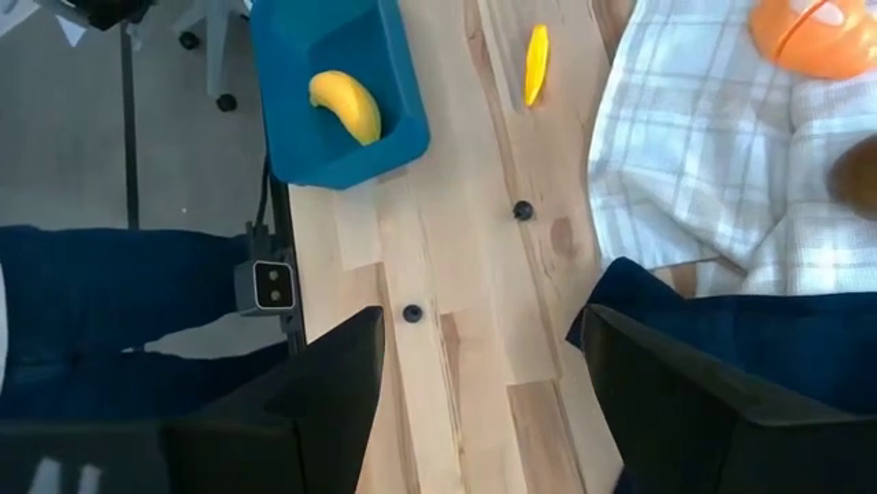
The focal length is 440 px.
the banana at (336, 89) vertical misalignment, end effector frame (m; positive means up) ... 0.048
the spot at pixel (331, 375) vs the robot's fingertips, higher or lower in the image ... lower
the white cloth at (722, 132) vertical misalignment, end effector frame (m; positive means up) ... 0.023
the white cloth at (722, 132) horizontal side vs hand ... right
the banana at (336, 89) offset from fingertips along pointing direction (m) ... 0.318
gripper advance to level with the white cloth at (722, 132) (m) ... 0.211
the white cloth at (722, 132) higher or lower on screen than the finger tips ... higher
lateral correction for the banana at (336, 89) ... left
